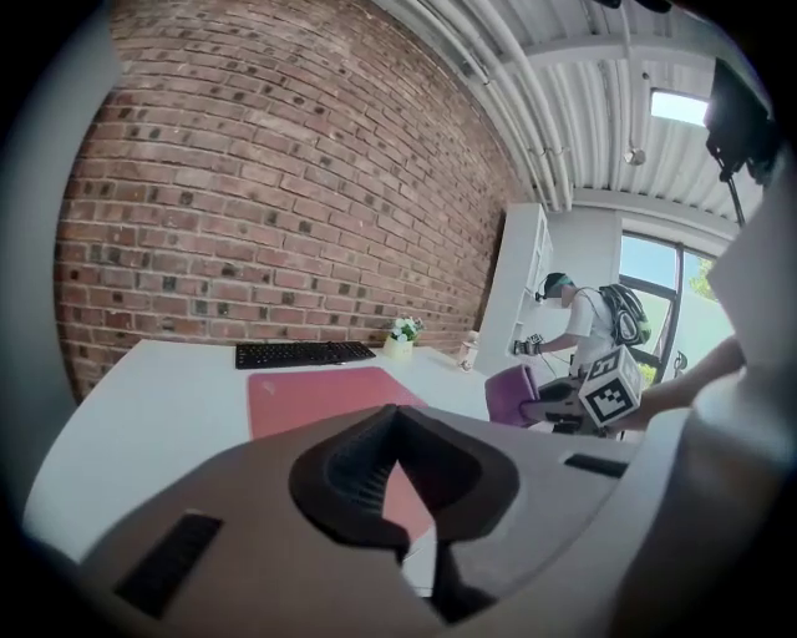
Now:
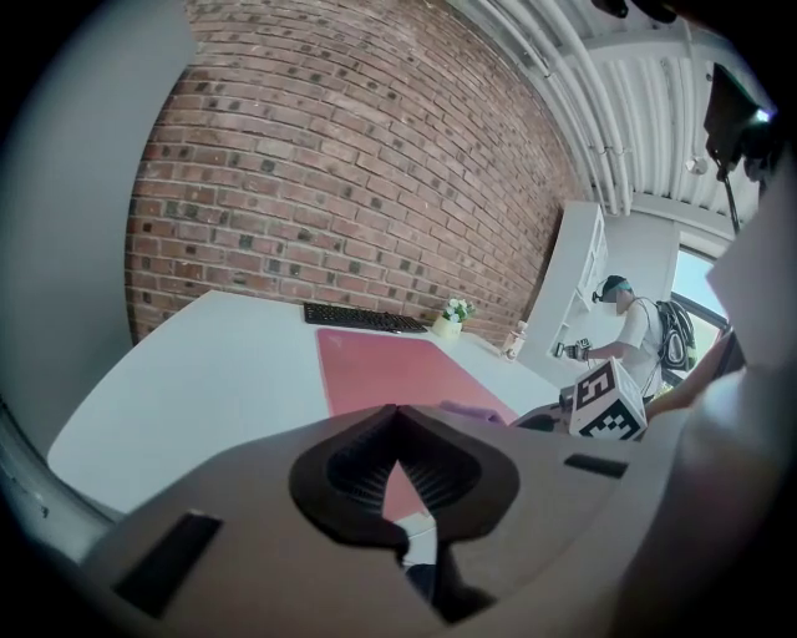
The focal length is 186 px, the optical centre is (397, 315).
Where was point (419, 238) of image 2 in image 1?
[356, 259]
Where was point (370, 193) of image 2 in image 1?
[298, 217]
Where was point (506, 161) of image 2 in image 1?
[444, 170]
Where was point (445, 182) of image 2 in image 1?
[380, 198]
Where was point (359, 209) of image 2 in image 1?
[286, 236]
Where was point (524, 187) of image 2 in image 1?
[465, 195]
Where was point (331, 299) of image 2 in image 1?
[267, 336]
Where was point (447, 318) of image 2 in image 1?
[395, 339]
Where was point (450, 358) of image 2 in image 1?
[400, 384]
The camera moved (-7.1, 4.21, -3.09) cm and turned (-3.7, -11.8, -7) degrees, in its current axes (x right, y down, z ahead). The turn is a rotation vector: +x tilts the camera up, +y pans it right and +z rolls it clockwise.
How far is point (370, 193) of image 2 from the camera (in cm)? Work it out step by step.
In image 1: (298, 217)
Lens distortion: too large to triangulate
Depth by eye ≈ 56.6 cm
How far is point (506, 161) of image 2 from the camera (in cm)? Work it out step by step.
In image 1: (444, 170)
Lens distortion: too large to triangulate
Depth by eye ≈ 74.0 cm
